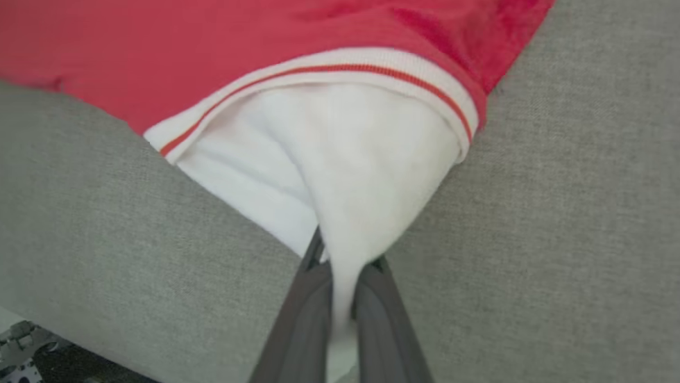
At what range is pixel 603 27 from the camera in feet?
0.446

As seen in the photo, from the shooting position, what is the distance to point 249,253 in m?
0.168

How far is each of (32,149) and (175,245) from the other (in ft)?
0.407

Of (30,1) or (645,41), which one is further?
(30,1)

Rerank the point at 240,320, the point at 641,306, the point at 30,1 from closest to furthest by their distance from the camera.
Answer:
the point at 641,306 → the point at 240,320 → the point at 30,1

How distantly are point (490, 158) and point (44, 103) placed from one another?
0.263 m

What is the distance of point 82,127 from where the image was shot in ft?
0.651

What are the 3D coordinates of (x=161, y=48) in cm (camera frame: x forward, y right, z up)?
(19.8, -10.6, 8.5)

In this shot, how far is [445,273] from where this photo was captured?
14.1 cm

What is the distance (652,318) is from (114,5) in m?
0.316

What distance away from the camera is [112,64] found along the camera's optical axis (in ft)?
0.670

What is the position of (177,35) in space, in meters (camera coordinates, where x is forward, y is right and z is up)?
(0.195, -0.095, 0.091)

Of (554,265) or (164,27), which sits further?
(164,27)

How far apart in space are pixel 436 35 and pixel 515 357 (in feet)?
0.432

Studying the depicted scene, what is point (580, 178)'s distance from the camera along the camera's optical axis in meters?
0.132

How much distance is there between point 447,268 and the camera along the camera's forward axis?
0.140 metres

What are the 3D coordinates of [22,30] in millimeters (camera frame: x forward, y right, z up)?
(217, -213, 107)

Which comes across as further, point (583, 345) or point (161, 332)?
point (161, 332)

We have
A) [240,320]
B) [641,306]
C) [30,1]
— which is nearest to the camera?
[641,306]

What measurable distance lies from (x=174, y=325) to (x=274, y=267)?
2.52 inches

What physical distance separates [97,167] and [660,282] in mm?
270

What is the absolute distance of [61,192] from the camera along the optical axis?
199 mm

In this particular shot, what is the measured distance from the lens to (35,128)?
21.1 cm
